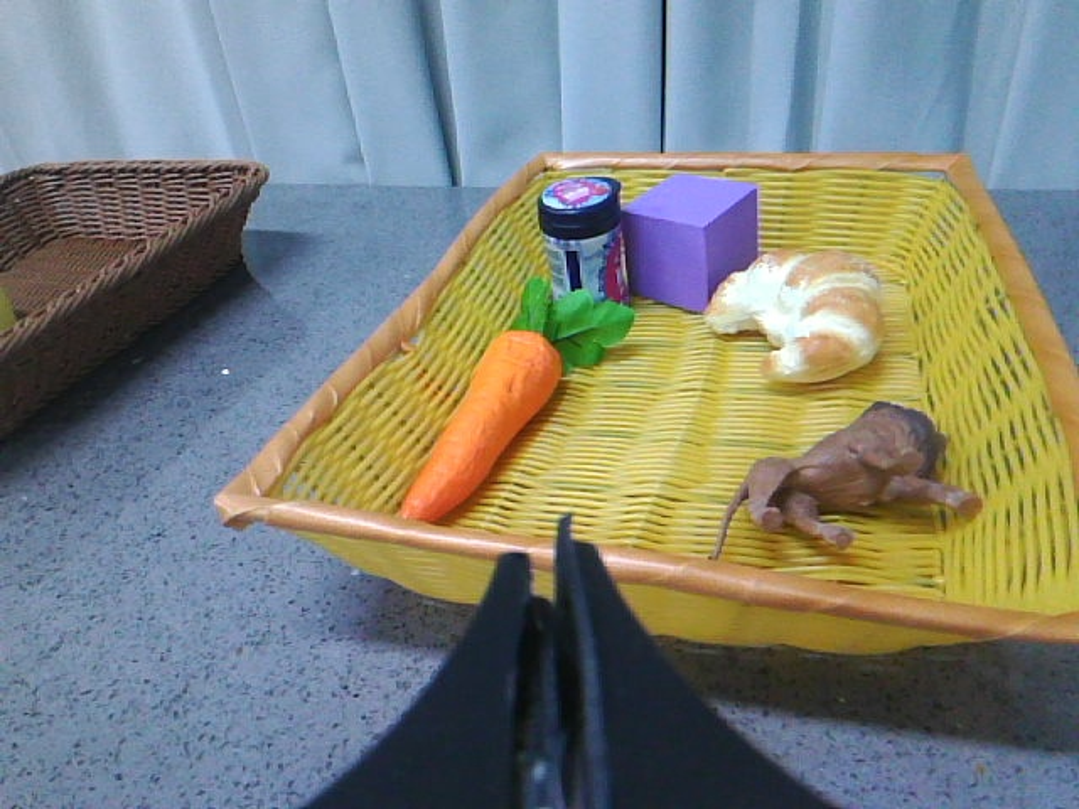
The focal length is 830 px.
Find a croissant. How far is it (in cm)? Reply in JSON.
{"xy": [815, 302], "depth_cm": 43.2}
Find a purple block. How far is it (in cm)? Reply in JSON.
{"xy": [687, 228], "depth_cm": 48.0}
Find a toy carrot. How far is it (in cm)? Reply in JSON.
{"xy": [560, 336], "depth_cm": 46.3}
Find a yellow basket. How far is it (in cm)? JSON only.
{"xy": [646, 439], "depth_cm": 41.1}
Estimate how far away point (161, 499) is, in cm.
41.0
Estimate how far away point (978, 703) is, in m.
0.285
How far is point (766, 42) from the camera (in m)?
0.649
